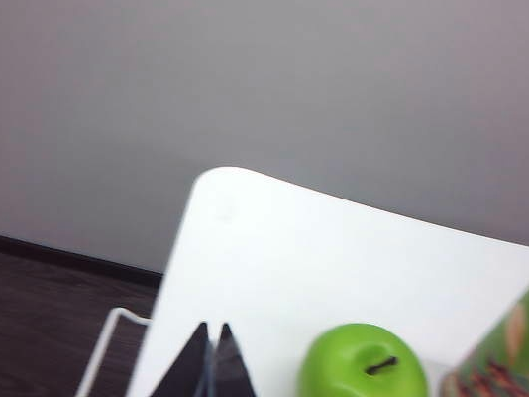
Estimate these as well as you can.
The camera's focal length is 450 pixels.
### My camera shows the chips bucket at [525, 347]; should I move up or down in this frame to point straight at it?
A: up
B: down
B

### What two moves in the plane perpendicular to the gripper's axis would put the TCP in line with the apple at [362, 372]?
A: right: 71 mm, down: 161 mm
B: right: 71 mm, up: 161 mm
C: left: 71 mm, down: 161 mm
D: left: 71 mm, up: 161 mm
A

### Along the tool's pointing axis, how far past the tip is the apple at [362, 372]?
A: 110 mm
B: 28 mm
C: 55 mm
A

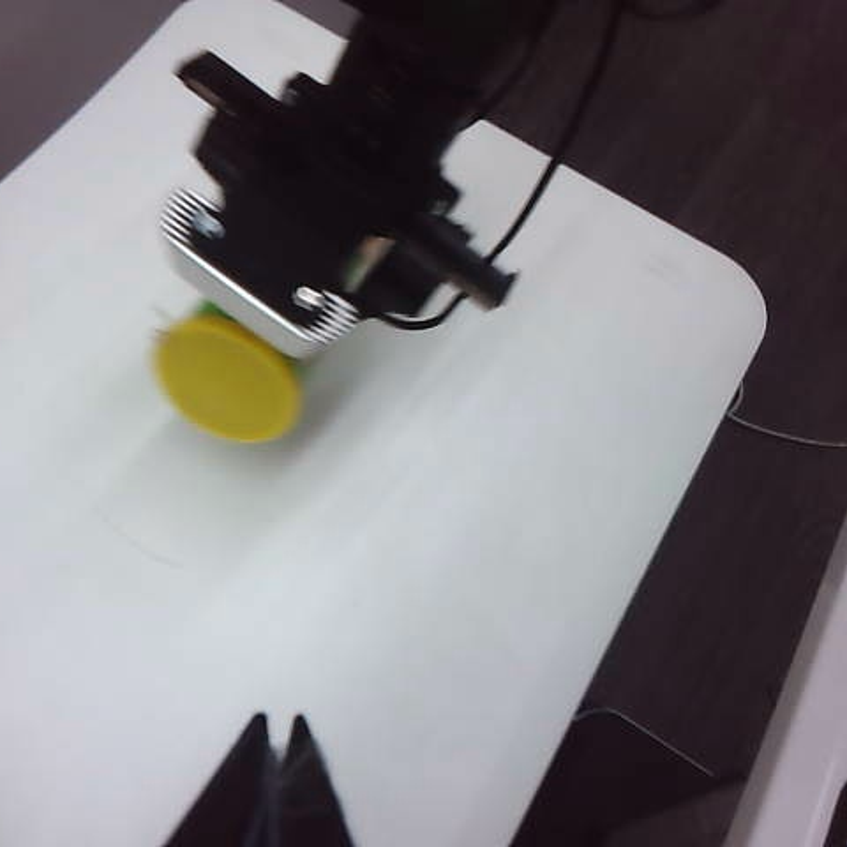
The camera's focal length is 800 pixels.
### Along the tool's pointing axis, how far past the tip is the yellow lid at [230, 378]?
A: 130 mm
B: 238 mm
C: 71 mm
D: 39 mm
B

